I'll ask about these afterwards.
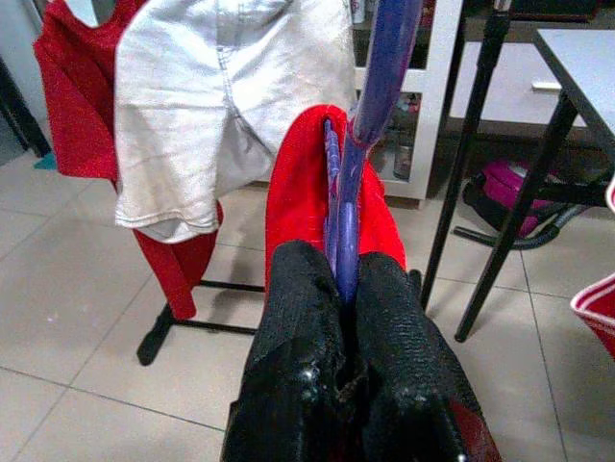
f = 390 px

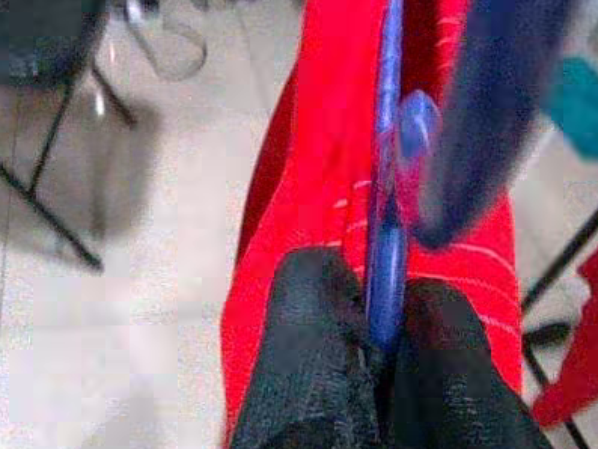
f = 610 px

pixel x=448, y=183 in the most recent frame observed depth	6.5 cm
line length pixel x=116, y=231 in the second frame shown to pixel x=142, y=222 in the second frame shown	4.8 cm
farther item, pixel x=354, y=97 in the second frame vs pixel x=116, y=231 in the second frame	pixel x=116, y=231 in the second frame
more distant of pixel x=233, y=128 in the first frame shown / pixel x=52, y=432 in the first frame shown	pixel x=52, y=432 in the first frame shown
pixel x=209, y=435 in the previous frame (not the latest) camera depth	81.4 cm
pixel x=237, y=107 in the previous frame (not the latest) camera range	58.7 cm
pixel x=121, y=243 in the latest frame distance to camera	108.4 cm
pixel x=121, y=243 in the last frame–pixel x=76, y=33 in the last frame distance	36.9 cm
